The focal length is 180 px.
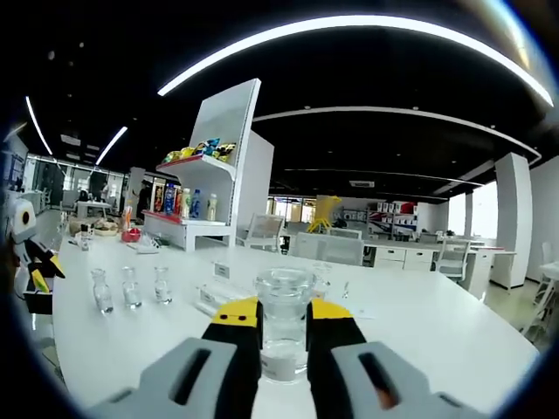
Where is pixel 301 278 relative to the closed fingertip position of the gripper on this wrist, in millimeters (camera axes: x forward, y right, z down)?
(-24, -3, -15)

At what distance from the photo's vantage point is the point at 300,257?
1.190 meters

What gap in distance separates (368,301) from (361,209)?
5531 millimetres

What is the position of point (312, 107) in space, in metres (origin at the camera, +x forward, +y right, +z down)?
(2.409, 0.374, -1.528)

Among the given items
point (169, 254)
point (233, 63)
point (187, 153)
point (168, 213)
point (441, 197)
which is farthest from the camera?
point (441, 197)

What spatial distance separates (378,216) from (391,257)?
3.719 metres

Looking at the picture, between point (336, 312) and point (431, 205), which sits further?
point (431, 205)

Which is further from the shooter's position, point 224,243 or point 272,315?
point 224,243

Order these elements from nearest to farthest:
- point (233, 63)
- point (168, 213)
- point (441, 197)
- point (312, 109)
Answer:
point (168, 213) → point (233, 63) → point (312, 109) → point (441, 197)

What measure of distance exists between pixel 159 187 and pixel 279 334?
1.498 metres

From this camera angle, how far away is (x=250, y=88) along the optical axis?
1.228m

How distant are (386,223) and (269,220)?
458.5 cm

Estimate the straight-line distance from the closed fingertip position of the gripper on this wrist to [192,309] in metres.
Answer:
0.372

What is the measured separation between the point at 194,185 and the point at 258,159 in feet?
7.998

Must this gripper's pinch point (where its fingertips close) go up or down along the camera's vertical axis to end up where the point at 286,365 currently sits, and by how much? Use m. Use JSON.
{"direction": "down", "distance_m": 0.045}

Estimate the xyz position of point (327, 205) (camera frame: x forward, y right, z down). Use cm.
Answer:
(260.7, 57.6, -7.1)

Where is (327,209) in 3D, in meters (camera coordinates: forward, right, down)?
(2.612, 0.577, -0.008)

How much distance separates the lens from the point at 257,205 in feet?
11.899

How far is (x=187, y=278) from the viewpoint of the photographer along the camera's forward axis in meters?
0.529

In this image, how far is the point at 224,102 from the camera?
1338 millimetres

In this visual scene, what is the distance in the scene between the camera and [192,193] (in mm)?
1299

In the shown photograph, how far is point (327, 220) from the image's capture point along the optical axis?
104.60 inches

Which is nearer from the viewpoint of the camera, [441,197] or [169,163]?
[169,163]

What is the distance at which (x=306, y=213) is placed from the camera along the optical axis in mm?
5311

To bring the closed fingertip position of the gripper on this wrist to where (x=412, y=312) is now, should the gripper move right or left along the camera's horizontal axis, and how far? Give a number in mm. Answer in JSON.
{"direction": "right", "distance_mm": 357}

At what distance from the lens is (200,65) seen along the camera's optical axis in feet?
4.629

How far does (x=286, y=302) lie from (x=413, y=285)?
797 mm
